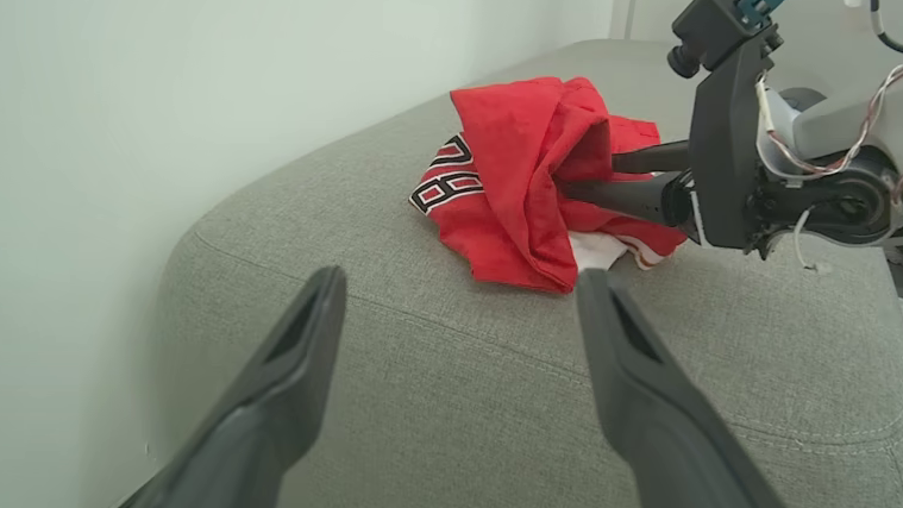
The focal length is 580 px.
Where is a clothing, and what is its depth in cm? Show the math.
Pixel: (540, 139)
Endpoints: (513, 83), (566, 292)
Apparent size = sqrt((566 - 513)^2 + (292 - 83)^2) = 216 px
Actual size: about 13.7 cm
Depth = focal length * actual size / apparent size = 580 * 13.7 / 216 = 36.8 cm
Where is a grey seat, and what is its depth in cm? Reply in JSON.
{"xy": [462, 484], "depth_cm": 36.0}
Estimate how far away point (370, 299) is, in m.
0.37
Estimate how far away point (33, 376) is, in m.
0.43
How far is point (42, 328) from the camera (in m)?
0.42
